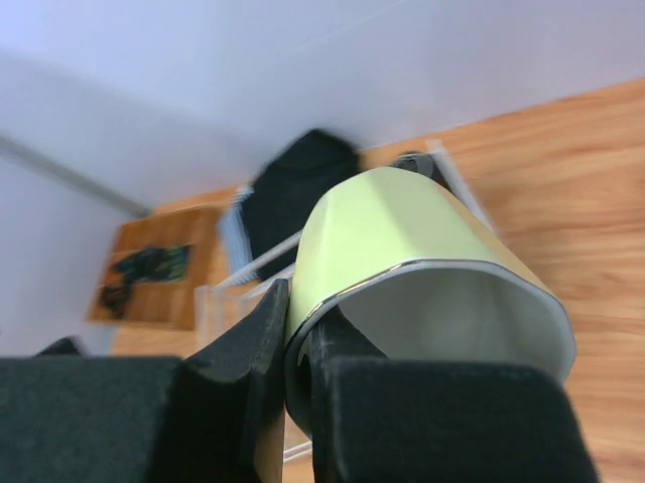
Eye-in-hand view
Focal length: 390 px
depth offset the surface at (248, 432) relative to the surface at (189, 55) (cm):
-50
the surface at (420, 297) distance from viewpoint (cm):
17
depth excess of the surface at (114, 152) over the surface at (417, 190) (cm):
68
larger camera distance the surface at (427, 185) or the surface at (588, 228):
surface at (588, 228)
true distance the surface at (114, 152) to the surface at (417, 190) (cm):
84
